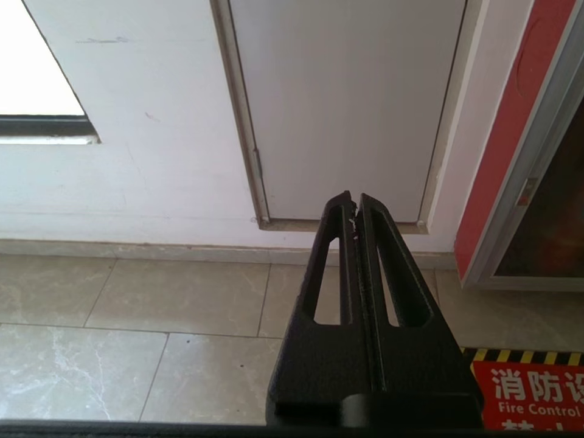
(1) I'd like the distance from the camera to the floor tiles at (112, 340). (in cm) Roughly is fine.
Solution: 133 cm
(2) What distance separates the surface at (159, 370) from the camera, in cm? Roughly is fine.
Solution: 125 cm
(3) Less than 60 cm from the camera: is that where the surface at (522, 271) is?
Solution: no
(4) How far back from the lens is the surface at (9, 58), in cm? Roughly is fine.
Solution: 107 cm
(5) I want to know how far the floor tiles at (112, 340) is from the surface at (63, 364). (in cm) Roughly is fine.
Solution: 15 cm
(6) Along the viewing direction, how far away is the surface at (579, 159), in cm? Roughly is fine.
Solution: 79 cm
